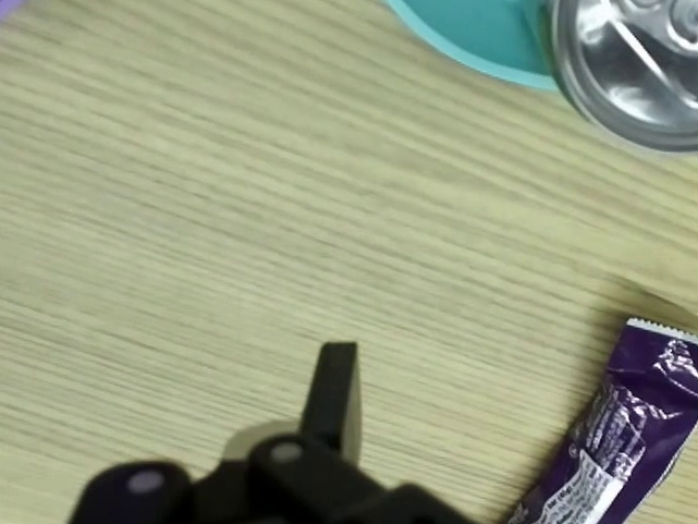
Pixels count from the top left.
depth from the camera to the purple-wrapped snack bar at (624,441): 0.281 m
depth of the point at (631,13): 0.141 m
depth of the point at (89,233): 0.289 m
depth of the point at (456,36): 0.224 m
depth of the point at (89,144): 0.275 m
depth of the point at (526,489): 0.326 m
